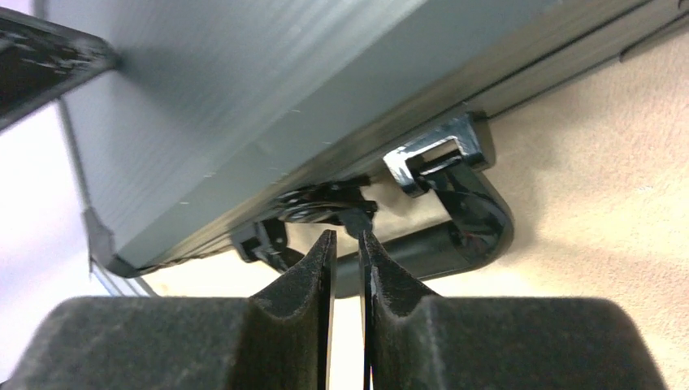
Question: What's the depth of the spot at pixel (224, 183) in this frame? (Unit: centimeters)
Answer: 12.5 centimeters

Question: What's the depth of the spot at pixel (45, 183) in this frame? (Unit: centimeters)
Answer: 49.4 centimeters

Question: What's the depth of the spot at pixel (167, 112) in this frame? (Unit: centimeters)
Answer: 14.0 centimeters

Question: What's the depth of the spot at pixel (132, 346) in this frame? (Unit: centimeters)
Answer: 3.1 centimeters

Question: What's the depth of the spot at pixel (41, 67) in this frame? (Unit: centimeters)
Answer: 13.7 centimeters

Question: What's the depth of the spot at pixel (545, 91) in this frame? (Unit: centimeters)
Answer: 12.3 centimeters

